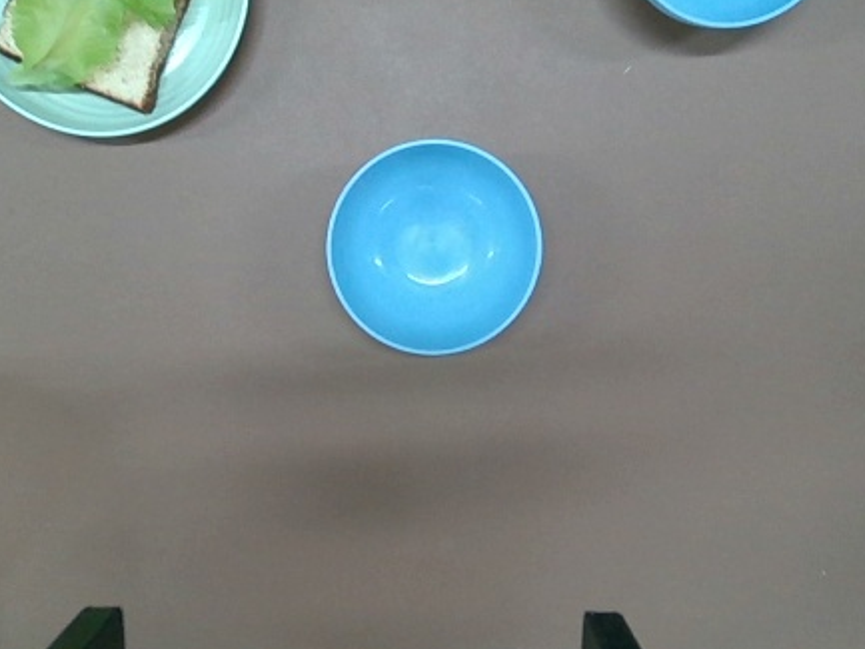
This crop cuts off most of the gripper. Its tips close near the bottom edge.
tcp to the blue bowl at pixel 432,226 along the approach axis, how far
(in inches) 14.5 inches
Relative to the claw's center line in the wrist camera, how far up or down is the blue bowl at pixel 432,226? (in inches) up by 4.1 inches
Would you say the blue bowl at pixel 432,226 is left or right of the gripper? right
